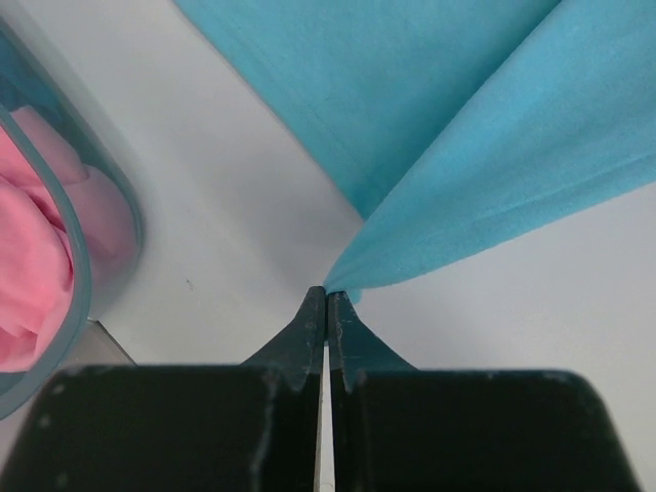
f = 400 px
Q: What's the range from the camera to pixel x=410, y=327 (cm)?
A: roughly 23.9 cm
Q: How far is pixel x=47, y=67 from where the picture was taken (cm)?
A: roughly 28.0 cm
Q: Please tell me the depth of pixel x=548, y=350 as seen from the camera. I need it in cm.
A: roughly 21.4 cm
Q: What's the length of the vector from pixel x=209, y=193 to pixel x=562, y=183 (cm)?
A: roughly 20.0 cm
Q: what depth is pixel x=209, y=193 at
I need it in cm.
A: roughly 26.2 cm
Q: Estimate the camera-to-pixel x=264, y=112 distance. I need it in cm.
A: roughly 23.5 cm
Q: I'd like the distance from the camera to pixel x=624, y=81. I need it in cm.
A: roughly 16.5 cm
